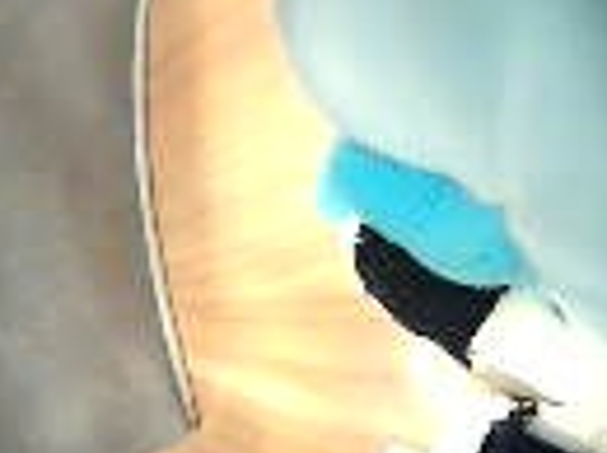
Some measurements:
- farther from lens, point (273,361) or point (161,399): point (161,399)
- point (170,249) z distance from camera (mm): 184
- distance from camera to point (291,137) (mm): 110
- 3D dist point (161,399) to point (263,413) (mm): 76
